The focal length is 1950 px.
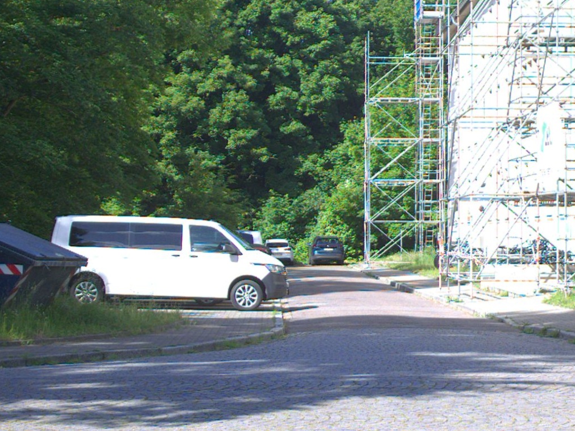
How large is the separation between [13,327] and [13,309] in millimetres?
579

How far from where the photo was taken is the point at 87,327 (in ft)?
95.3

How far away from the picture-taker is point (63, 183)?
61495 millimetres

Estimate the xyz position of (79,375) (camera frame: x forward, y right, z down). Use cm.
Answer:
(2151, -228, 175)

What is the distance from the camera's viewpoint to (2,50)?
2235 inches

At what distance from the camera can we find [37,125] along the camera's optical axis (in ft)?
192

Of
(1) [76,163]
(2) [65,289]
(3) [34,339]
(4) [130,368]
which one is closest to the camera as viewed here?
(4) [130,368]

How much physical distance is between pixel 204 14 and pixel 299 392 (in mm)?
53705

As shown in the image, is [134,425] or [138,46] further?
[138,46]

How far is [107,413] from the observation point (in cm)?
1666

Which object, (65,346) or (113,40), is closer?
(65,346)

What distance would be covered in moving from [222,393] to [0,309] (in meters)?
9.96

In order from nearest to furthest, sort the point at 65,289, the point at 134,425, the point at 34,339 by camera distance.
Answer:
the point at 134,425 → the point at 34,339 → the point at 65,289

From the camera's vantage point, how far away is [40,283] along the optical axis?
92.4 feet

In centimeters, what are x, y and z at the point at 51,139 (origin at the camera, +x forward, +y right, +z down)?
(5832, -700, -225)

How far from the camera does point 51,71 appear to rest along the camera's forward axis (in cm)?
6280

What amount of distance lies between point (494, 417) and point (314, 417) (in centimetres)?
153

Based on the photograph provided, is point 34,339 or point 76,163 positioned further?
point 76,163

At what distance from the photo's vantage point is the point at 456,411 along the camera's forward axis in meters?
17.0

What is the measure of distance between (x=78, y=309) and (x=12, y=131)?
87.9 feet

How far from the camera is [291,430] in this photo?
15.3 metres

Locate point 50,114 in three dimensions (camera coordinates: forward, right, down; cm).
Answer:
(6123, -736, -314)

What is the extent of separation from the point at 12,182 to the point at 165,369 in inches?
1422
